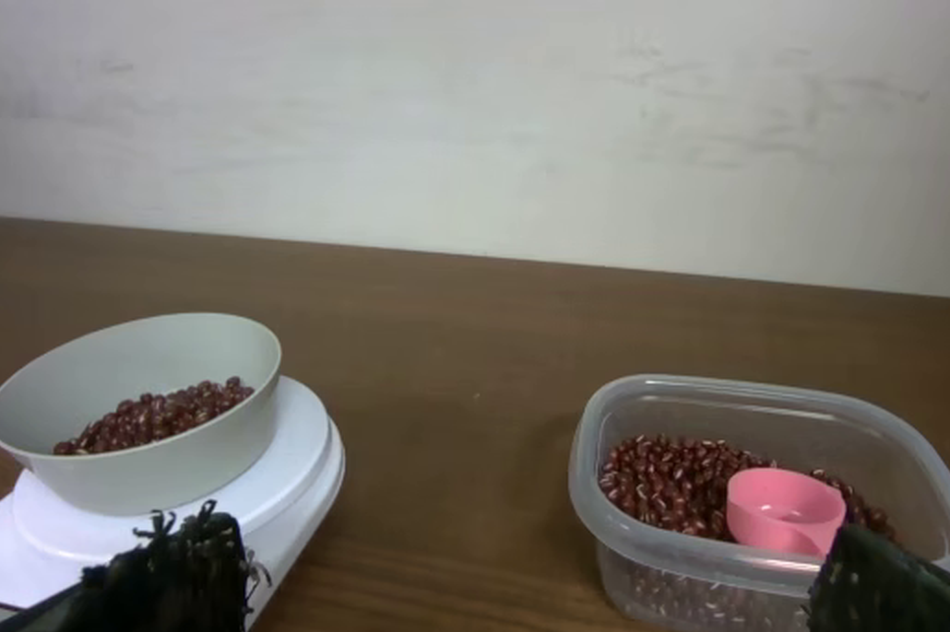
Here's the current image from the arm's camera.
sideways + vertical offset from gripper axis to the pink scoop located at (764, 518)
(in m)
right 0.088m, down 0.094m
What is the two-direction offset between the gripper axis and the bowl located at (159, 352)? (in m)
left 0.214m, down 0.077m
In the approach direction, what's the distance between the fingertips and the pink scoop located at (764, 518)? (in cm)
roughly 11.2cm
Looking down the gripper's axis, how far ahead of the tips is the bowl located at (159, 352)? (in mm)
roughly 223mm
